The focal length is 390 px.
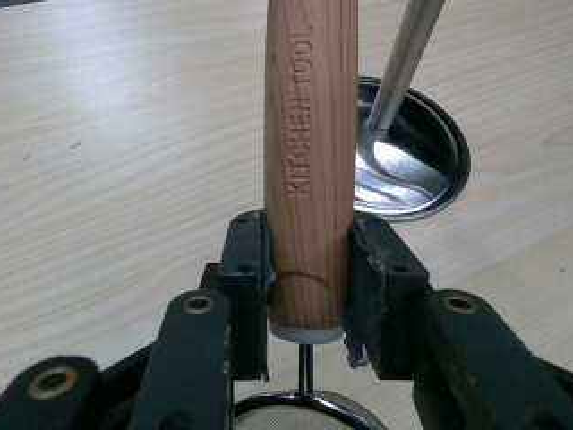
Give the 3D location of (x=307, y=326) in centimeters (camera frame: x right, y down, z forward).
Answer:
(0.5, 2.8, 9.8)

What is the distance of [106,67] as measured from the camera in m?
0.326

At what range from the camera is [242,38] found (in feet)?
1.199

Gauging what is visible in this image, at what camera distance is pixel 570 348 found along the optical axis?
23.8 centimetres

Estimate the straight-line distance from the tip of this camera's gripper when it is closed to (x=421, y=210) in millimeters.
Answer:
187

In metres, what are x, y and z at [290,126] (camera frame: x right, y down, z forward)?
(0.001, -0.021, 0.094)

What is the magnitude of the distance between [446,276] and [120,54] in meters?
0.320

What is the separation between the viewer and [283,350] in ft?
0.716

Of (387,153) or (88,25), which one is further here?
(88,25)

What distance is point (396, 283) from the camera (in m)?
0.076

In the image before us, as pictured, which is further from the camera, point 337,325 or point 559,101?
point 559,101

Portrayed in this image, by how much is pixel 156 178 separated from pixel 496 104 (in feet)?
0.986

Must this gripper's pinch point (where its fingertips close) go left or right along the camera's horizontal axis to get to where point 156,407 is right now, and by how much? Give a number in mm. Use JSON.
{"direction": "left", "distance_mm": 23}

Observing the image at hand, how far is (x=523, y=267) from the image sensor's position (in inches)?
10.41

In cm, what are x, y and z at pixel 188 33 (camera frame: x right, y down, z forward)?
(-9.3, -17.2, 36.3)

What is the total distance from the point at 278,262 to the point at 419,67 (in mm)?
337

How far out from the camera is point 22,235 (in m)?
0.235

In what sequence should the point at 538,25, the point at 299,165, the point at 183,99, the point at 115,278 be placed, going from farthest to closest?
the point at 538,25
the point at 183,99
the point at 115,278
the point at 299,165

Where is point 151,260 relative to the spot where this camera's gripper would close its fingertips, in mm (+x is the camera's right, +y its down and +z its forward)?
(-90, 22, 124)

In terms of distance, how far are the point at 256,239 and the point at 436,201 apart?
0.225 m

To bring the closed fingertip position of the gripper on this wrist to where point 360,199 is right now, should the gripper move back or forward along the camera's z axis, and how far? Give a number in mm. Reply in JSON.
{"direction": "forward", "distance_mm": 163}

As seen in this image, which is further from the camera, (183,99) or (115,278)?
(183,99)

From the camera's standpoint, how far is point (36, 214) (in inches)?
9.61

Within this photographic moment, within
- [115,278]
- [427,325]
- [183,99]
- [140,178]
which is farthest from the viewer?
[183,99]

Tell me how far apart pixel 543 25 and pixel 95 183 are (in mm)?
483

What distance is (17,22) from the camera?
34.5 cm

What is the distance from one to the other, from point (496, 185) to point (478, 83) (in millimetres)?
121
